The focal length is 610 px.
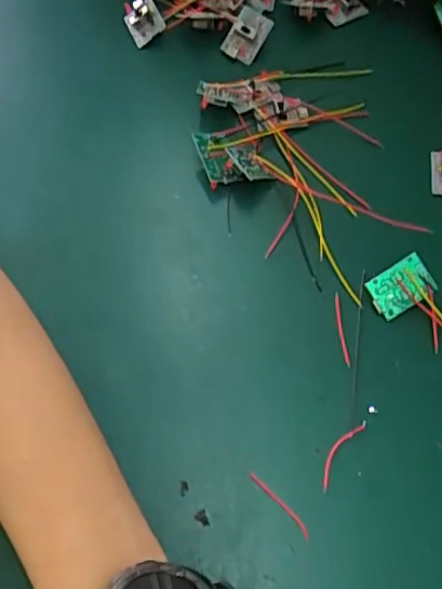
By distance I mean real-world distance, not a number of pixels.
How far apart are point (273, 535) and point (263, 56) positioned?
34.3 centimetres

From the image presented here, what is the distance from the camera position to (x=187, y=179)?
16.22 inches

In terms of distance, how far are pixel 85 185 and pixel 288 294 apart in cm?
15.5

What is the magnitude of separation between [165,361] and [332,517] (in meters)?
0.125

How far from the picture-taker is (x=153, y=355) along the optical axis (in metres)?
0.352

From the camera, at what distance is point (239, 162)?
1.304 feet

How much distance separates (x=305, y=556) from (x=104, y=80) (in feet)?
1.143

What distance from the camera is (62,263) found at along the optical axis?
0.380 metres

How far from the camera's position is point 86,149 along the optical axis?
42.8 centimetres

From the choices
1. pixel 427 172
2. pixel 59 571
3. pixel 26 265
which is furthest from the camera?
pixel 427 172

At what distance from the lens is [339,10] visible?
500 millimetres

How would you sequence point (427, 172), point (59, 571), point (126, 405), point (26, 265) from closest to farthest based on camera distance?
point (59, 571) → point (126, 405) → point (26, 265) → point (427, 172)

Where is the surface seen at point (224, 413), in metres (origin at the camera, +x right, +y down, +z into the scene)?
(0.002, 0.066, 0.336)

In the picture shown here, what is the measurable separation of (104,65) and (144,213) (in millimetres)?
137

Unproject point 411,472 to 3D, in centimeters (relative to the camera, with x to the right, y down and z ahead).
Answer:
(10.1, 9.5, 31.9)

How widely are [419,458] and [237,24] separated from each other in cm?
33.7

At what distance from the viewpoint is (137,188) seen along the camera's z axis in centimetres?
41.2

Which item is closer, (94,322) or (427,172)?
(94,322)

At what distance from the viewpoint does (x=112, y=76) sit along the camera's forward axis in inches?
18.06

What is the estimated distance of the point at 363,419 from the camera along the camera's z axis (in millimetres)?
331

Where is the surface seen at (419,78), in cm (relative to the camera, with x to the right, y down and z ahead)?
(14.7, -15.9, 46.0)

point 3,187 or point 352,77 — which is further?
point 352,77

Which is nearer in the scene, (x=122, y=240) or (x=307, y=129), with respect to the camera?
(x=122, y=240)
